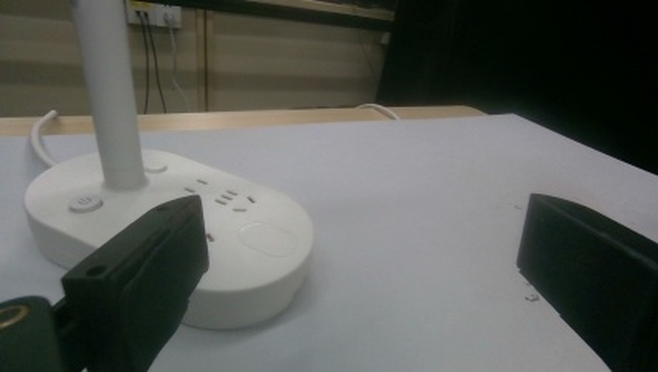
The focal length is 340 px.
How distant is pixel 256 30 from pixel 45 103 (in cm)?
79.9

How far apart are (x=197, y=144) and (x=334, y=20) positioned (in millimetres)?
1332

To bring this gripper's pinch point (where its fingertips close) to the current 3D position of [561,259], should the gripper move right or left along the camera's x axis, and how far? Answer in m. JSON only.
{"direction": "right", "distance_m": 0.044}

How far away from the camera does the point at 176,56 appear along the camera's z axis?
1.26 meters

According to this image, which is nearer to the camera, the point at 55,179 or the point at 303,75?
the point at 55,179

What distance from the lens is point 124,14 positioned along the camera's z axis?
170 mm

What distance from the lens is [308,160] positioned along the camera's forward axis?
350 mm

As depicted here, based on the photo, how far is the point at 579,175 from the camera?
44.2 centimetres

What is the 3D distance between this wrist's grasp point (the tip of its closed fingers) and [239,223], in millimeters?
110

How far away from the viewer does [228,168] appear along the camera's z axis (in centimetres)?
31.2

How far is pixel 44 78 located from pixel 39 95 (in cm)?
6.4

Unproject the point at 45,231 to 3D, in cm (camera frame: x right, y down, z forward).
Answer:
(-15.2, 2.4, 17.9)

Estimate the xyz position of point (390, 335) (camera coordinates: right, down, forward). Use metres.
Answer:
(0.034, 0.084, 0.189)

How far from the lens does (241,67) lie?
56.11 inches

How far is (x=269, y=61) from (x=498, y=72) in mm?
922

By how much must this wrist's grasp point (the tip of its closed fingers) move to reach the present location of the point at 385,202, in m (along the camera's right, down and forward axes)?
(0.042, 0.007, 0.194)

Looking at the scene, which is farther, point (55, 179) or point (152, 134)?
point (152, 134)

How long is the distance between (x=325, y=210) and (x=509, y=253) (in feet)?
0.51

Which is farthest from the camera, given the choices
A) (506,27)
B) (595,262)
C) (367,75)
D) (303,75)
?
(367,75)

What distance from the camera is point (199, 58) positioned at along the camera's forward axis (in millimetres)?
1310

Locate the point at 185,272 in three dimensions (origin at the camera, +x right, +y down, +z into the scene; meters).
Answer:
(-0.033, 0.020, 0.077)

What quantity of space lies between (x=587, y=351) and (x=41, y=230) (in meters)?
0.32

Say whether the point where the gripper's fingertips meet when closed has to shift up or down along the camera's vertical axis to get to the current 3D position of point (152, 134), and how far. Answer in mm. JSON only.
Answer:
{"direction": "up", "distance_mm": 61}

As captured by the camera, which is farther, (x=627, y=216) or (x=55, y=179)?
(x=627, y=216)

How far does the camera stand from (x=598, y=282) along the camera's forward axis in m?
0.07

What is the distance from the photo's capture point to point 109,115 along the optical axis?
18.3 centimetres

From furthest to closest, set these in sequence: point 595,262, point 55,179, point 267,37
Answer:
point 267,37 > point 55,179 > point 595,262
